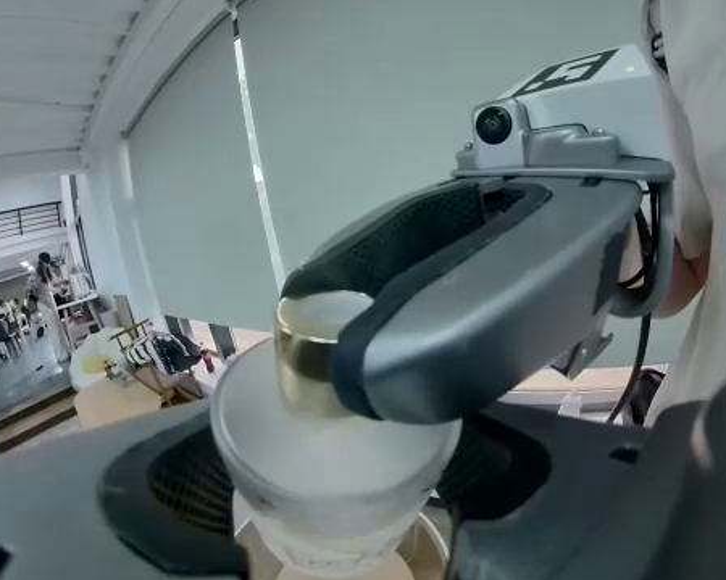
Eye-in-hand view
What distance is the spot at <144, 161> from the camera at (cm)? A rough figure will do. 137 cm
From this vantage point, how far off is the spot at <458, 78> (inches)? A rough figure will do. 24 in
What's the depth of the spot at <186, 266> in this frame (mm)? 1449 mm
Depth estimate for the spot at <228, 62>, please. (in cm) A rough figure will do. 84 cm
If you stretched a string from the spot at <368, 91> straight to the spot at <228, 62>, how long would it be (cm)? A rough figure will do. 87 cm
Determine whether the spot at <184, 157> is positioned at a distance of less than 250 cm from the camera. yes
